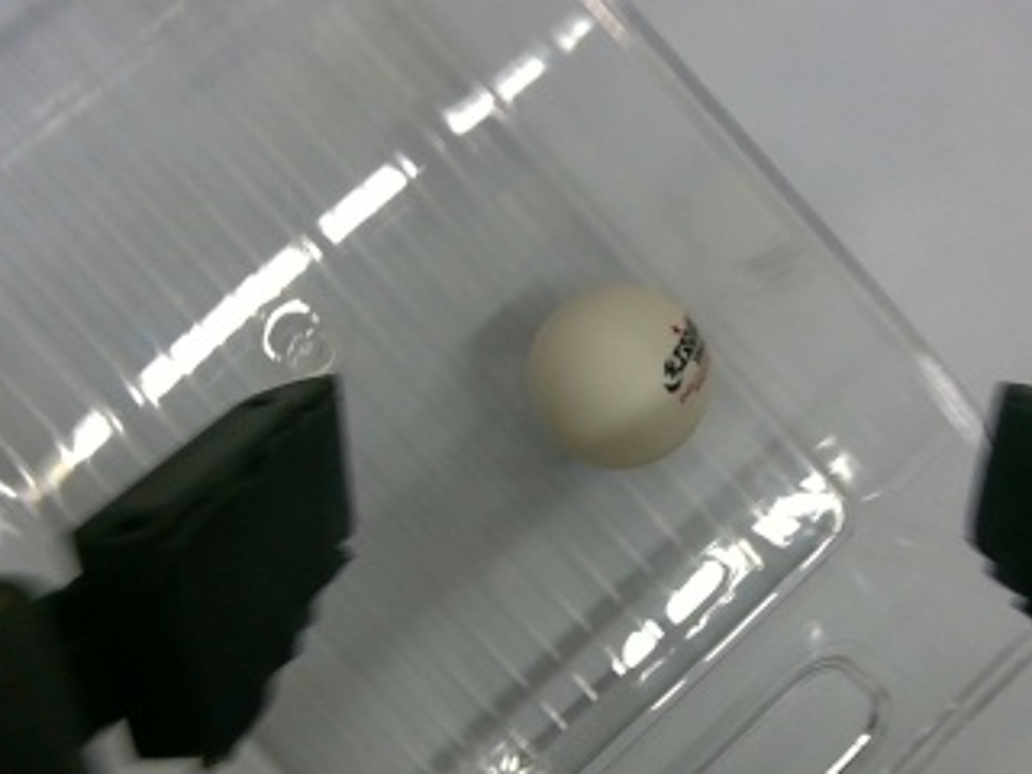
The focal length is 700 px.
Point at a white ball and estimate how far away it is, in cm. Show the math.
Location: (617, 353)
Endpoints: (619, 288), (619, 466)
Size in the image = 466 - 288 = 178 px
Real size ≈ 3.9 cm
Distance = focal length · real size / size in the image = 700 · 3.9 / 178 = 15.3 cm
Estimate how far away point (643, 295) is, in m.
0.156
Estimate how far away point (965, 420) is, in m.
0.190
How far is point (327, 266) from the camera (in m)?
0.173
